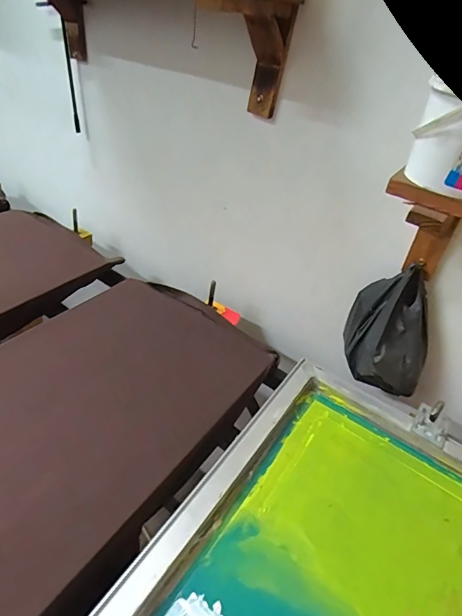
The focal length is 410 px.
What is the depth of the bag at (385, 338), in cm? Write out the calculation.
Opposite edges: (409, 266), (409, 397)
Real span ≈ 23.7 cm
Span in pixels = 397 - 266 = 131 px
Depth = focal length * real span / span in pixels = 410 * 23.7 / 131 = 74.2 cm
